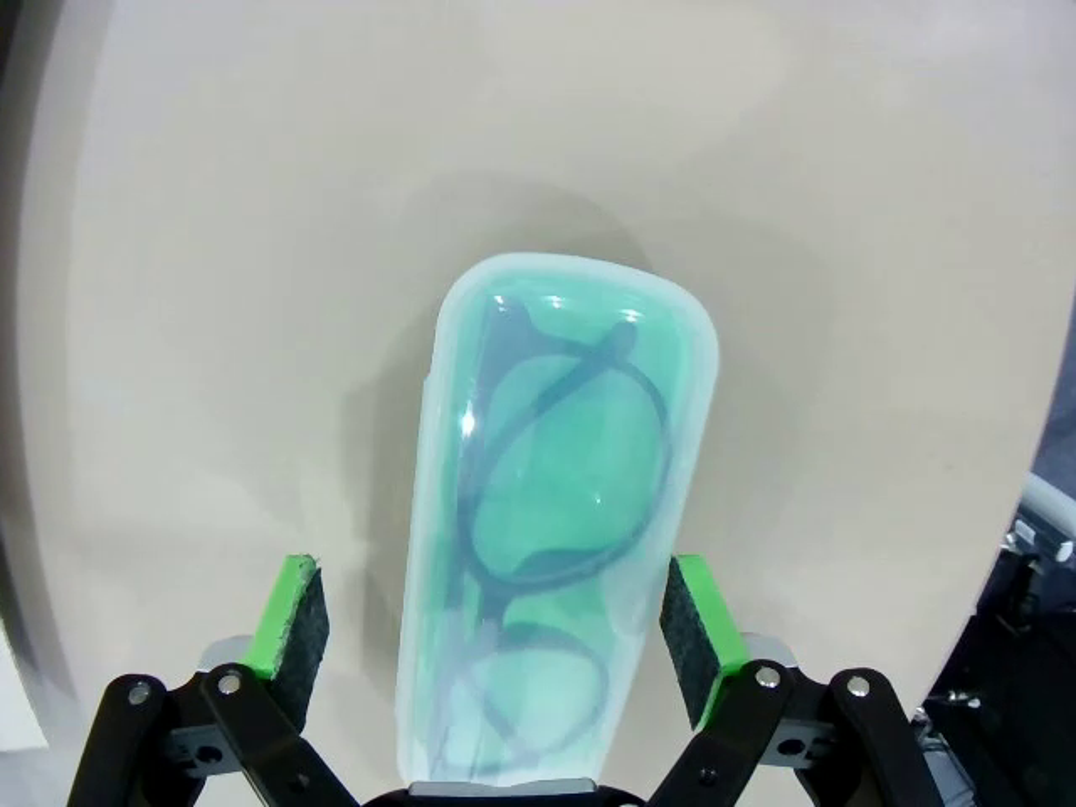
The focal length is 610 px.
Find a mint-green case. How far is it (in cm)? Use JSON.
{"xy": [565, 505], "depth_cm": 13.7}
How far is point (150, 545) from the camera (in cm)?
16.8
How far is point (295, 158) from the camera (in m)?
0.136
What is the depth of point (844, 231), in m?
0.140
